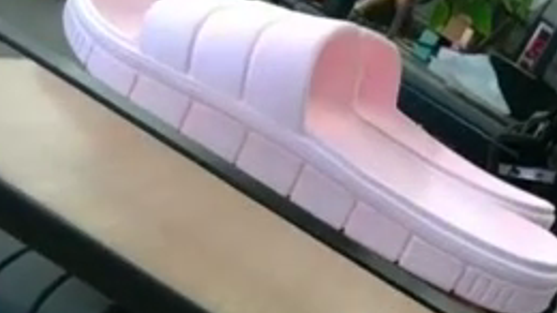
- Which is further off, the spot at (x=285, y=275) or the spot at (x=384, y=196)?
- the spot at (x=384, y=196)
- Could you check which is nearer to the camera, the spot at (x=356, y=67) or the spot at (x=405, y=183)?
- the spot at (x=405, y=183)
- Estimate the distance between the camera and the spot at (x=390, y=200).
- around 0.275m
- Report the depth value at the spot at (x=517, y=172).
- around 0.574m
- Report the depth value at the spot at (x=530, y=303).
- around 0.271m
- What distance is there between the spot at (x=530, y=303) and the spot at (x=405, y=183)?
- around 0.072m
- Can you measure the spot at (x=285, y=275) to the spot at (x=356, y=67)?
- around 0.157m
